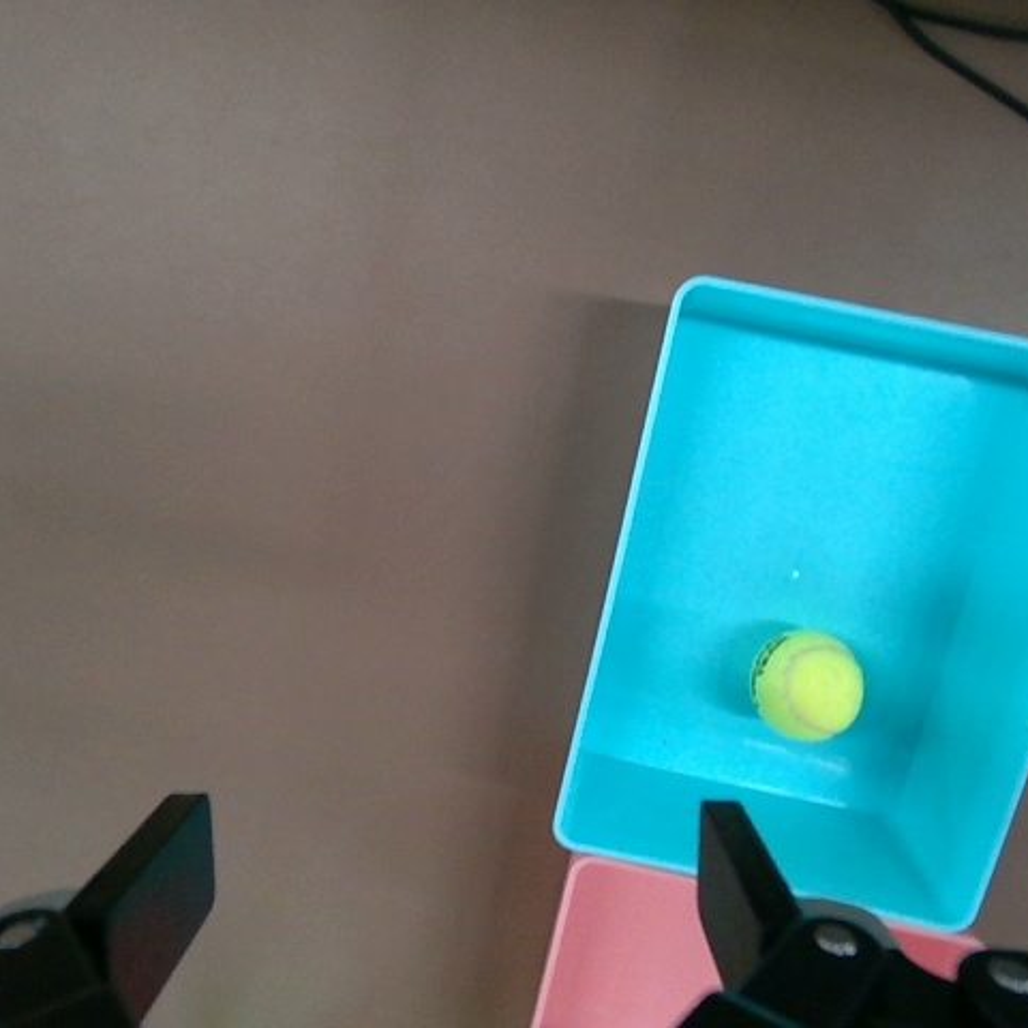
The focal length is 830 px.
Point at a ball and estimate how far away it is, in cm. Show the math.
Position in the image: (810, 686)
Opposite edges: (752, 686), (864, 686)
Size in the image = 864 - 752 = 112 px
Physical size ≈ 6.3 cm
Distance = focal length × physical size / size in the image = 830 × 6.3 / 112 = 46.7 cm
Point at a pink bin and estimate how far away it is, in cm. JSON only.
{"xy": [684, 964], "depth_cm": 58.7}
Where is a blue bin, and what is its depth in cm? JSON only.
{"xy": [855, 474], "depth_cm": 51.2}
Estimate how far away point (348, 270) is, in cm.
51.0
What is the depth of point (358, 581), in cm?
54.8
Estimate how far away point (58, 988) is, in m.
0.10
